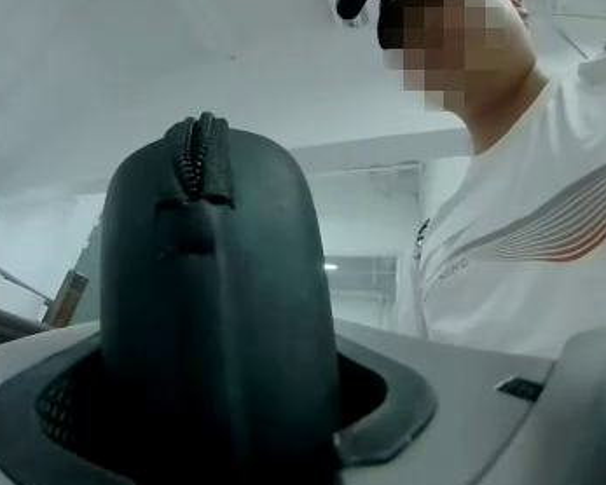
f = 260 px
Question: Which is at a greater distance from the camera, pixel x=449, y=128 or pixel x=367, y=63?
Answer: Pixel x=367, y=63.

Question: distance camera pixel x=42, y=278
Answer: 198 cm.

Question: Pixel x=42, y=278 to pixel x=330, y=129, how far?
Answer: 317 cm.

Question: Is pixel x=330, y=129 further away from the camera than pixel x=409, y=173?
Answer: Nope.

